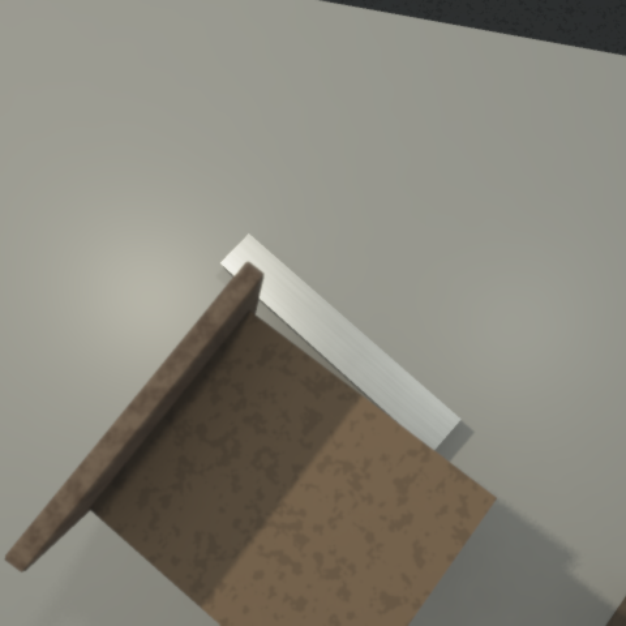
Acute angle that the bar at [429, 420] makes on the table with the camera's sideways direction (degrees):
43°
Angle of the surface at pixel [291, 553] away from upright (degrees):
90°
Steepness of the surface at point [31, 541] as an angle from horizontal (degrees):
14°
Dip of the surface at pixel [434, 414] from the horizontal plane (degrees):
0°
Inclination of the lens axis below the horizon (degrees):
76°
